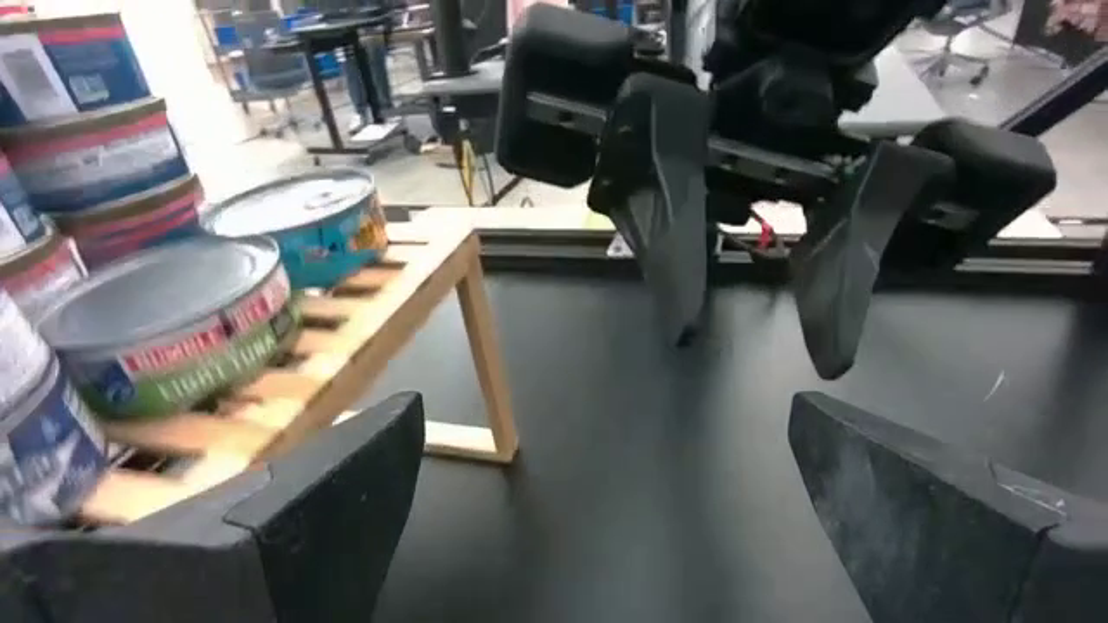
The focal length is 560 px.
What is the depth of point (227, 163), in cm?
450.6
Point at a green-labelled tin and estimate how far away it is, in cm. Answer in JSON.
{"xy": [170, 327], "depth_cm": 18.3}
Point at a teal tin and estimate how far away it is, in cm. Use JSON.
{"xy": [314, 208], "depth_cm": 27.2}
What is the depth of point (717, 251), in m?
0.573
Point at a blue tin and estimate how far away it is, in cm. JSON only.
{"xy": [52, 438], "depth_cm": 15.3}
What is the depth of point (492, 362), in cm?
34.8
